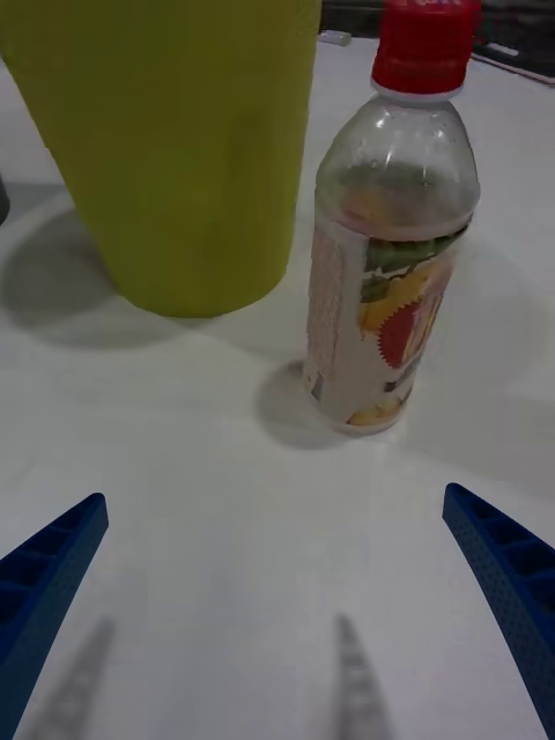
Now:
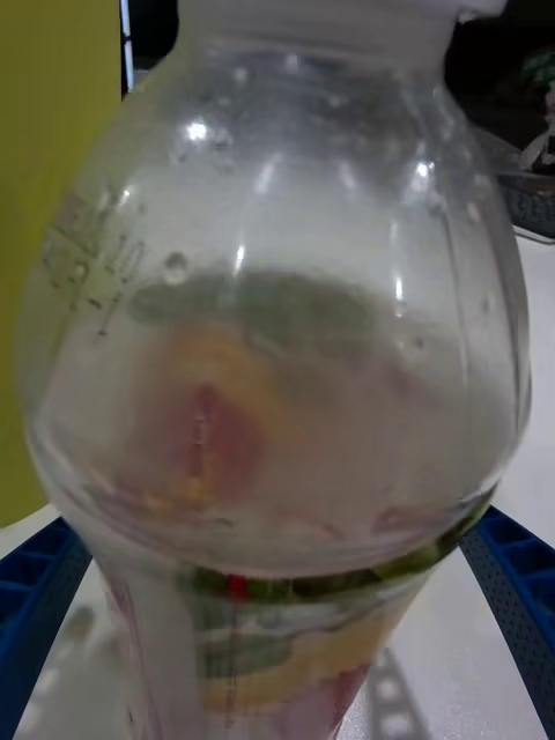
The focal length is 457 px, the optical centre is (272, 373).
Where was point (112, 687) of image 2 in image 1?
[295, 382]
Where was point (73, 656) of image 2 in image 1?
[274, 368]
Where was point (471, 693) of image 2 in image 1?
[488, 412]
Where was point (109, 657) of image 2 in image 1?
[292, 371]
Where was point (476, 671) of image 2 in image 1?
[495, 404]
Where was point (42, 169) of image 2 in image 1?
[283, 101]
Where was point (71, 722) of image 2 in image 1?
[277, 390]
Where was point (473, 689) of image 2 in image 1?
[490, 411]
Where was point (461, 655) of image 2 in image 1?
[488, 397]
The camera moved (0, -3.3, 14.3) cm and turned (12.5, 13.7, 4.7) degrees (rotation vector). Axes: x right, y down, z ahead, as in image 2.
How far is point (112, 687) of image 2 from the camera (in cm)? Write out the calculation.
Match in image 1: (295, 382)
Lens distortion: too large to triangulate
Estimated depth: about 15.3 cm
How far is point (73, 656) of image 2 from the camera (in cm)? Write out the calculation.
Match in image 1: (274, 368)
Lens distortion: small
With the camera's turn undone = (274, 368) rotated by (-12.5, -13.7, -4.7) degrees = (165, 475)
Disparity in y = 475 - 656 = -181 px
Pixels from centre = 475 - 373 = 102 px
Depth = (focal length * move down - pixels from centre * move ahead) / disparity = (457 * (-3.3) - 102 * 14.3) / (-181) = (-1508.1 - 1458.6) / (-181) = -2966.7 / (-181) = 16.4 cm
